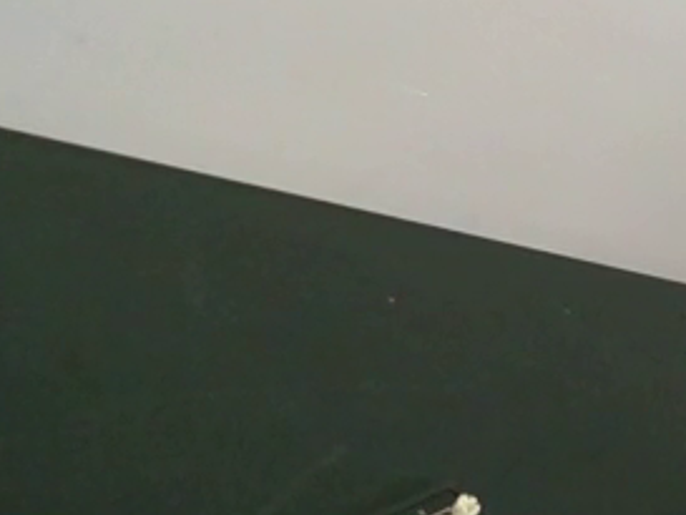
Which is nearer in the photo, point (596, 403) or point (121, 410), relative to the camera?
point (121, 410)

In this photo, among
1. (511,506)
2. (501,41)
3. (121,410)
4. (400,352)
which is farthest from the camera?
(501,41)

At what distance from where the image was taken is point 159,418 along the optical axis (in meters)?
0.465

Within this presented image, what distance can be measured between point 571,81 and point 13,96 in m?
0.342

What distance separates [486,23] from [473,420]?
0.801 ft

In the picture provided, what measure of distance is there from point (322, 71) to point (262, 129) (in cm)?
5.5

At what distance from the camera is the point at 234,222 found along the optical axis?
60.2 centimetres

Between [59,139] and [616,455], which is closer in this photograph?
[616,455]

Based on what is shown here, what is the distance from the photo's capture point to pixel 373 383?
535 millimetres

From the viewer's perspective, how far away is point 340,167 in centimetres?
66.4

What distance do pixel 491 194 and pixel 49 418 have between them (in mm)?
363

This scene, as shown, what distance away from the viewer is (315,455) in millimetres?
480

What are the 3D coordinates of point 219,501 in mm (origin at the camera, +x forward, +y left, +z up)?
(440, 53, -108)

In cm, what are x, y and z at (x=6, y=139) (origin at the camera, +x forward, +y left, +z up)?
(58.5, 18.7, 6.6)

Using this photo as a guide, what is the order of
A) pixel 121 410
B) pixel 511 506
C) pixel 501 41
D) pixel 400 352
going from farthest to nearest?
pixel 501 41 > pixel 400 352 > pixel 511 506 > pixel 121 410

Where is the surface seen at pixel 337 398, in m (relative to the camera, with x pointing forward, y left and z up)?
(0.517, 0.002, -0.074)

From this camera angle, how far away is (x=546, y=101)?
65.2cm

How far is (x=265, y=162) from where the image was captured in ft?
2.141

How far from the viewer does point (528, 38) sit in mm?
618

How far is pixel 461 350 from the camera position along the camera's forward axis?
1.917 ft

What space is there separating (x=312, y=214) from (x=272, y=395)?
16.7 cm

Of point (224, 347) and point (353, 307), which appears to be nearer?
point (224, 347)

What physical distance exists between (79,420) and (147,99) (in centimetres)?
23.2
